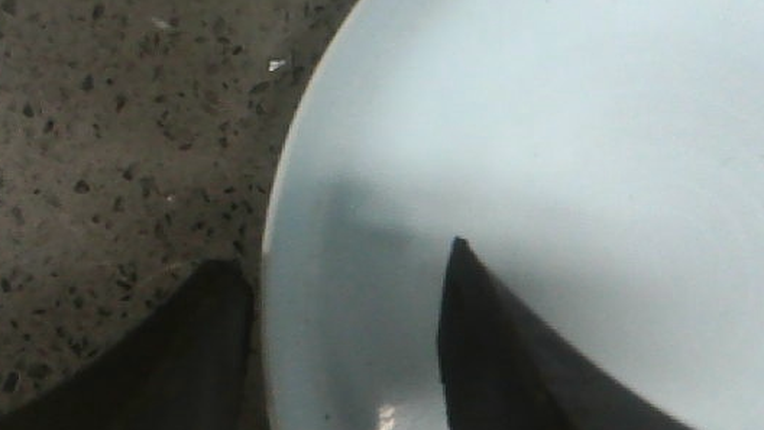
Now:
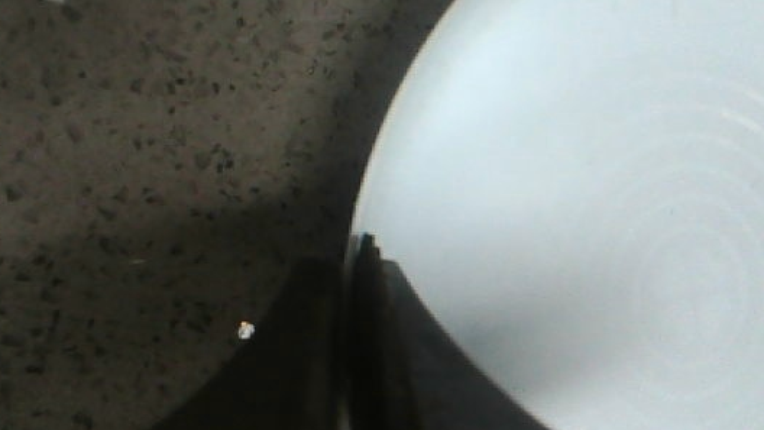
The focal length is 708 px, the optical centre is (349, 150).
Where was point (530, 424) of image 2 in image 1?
on the gripper
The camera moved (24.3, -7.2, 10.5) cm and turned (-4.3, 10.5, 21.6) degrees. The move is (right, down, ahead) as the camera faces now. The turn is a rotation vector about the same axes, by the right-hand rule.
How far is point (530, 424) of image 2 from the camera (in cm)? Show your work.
Match in image 1: it moves with the camera, so can't triangulate
Depth by eye ≈ 7.2 cm
